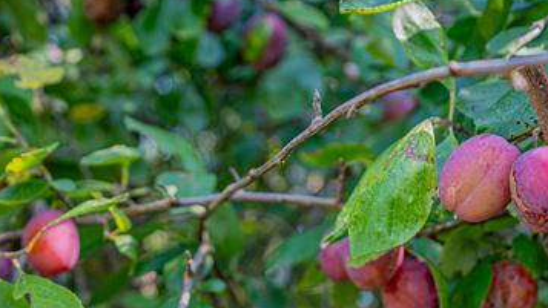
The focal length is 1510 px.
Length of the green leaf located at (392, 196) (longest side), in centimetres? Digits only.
6.0
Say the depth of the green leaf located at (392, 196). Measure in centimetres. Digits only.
55.8
